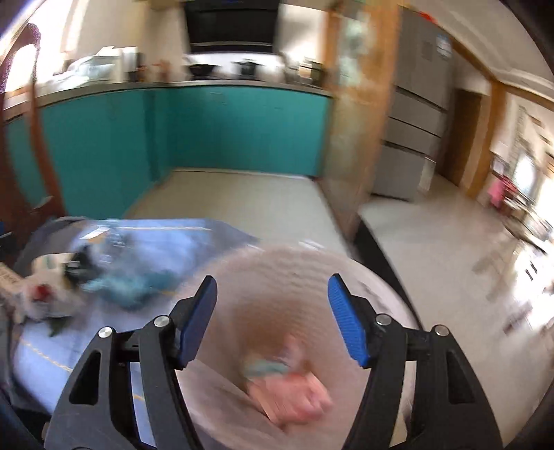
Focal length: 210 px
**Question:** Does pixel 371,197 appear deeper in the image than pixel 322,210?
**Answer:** Yes.

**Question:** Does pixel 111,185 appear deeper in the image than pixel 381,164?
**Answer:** No.

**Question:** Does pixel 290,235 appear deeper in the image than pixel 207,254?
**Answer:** Yes.

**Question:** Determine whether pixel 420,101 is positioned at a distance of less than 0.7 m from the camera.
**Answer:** No.

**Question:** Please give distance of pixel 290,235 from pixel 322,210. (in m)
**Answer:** Roughly 0.4 m.

